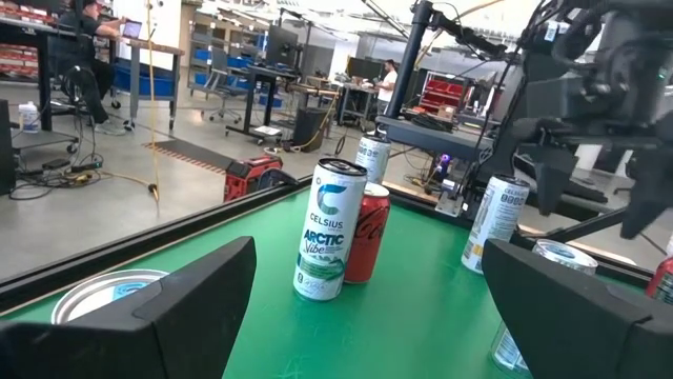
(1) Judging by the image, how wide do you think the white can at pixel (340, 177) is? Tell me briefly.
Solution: roughly 5 cm
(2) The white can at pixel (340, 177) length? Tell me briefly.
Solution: Best guess, 16 cm.
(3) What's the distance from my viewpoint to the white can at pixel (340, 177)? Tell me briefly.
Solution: 33 cm from the camera.
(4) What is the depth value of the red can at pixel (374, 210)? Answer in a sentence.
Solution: The depth is 40 cm.
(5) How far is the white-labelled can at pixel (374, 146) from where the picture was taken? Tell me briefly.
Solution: Roughly 59 cm from the viewpoint.
